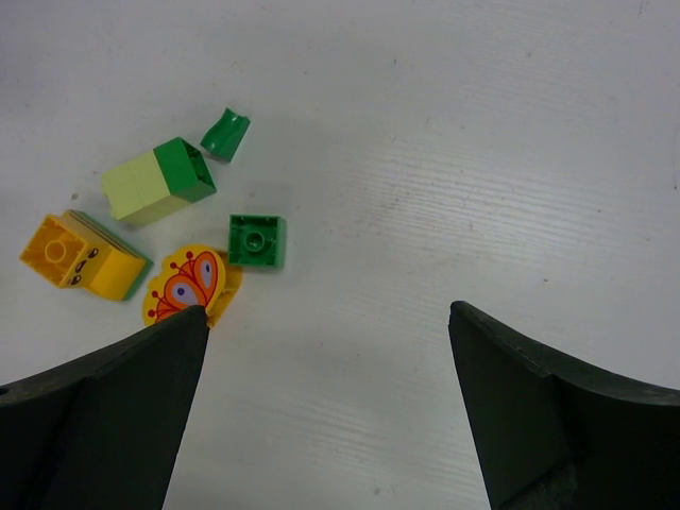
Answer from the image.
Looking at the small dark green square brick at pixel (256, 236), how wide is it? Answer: 3.5cm
